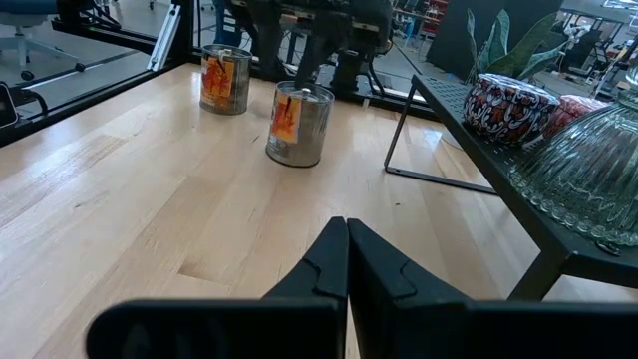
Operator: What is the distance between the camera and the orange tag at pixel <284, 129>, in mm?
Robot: 391 mm
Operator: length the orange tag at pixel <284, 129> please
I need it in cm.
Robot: 5.3 cm
